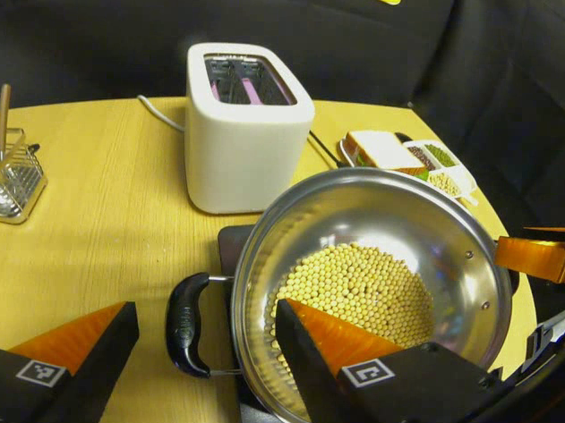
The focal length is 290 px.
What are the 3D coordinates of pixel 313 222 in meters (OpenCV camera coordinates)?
(0.028, 0.011, 0.255)

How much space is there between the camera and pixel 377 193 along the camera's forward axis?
0.849ft

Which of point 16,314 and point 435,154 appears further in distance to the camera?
point 435,154

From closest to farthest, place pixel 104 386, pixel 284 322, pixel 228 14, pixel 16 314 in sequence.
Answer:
pixel 104 386 < pixel 284 322 < pixel 16 314 < pixel 228 14

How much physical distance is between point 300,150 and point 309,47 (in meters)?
0.492

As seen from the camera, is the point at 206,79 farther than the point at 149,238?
No

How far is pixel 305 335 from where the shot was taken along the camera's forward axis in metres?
0.120

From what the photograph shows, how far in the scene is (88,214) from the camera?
0.997 feet

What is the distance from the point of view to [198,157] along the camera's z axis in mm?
273

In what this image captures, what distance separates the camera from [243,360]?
13.0cm

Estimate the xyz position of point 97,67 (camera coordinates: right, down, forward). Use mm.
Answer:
(-385, -352, 455)

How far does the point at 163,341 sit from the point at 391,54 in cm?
90.4

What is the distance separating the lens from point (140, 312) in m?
0.250

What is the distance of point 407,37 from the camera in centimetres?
63.9

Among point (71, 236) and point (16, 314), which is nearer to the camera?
point (16, 314)

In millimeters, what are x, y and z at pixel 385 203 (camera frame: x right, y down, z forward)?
(100, -6, 267)

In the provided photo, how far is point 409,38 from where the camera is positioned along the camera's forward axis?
64.8 cm

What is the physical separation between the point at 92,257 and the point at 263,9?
2.022 ft

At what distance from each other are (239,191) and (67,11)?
1.779 ft

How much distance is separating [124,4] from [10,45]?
0.281 meters

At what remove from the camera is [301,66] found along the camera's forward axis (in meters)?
0.643

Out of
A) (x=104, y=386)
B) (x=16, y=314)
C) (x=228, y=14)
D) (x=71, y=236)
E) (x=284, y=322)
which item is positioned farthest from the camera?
(x=228, y=14)

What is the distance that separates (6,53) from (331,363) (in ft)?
2.502
